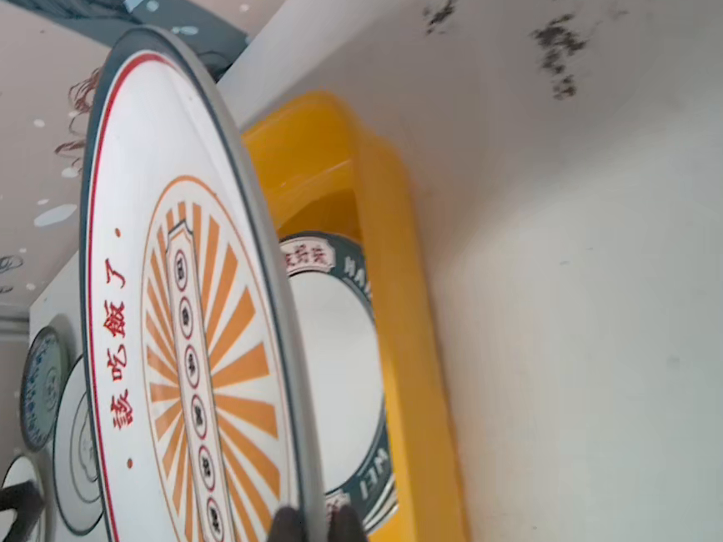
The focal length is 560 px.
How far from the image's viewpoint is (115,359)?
220 millimetres

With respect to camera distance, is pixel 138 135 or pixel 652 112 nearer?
pixel 138 135

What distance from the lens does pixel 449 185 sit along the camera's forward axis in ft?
1.159

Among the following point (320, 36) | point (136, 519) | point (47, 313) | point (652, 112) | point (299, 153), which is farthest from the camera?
point (47, 313)

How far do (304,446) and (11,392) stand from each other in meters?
0.950

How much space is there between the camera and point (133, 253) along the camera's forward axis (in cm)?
19.7

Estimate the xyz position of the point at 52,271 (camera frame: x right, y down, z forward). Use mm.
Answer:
(-468, -1, 813)

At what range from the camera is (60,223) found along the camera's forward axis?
0.721 metres

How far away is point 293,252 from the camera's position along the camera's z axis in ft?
1.284

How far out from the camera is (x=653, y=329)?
273 mm

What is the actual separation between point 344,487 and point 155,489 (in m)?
0.162

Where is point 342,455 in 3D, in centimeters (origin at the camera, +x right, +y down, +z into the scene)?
(-1.4, 10.3, 35.2)

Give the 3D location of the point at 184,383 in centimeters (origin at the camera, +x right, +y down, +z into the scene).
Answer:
(-5.7, 3.3, 17.8)

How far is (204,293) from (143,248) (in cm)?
4.6

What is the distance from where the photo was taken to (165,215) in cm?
17.0

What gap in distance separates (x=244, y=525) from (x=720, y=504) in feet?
0.675

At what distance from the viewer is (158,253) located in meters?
0.181

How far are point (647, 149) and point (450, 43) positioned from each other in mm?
143

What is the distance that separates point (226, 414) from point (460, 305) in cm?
20.9

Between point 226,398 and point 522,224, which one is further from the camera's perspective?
point 522,224

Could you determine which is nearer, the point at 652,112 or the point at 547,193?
the point at 652,112

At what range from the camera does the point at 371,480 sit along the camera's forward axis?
328 mm

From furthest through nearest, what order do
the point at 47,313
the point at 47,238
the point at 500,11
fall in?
the point at 47,313
the point at 47,238
the point at 500,11
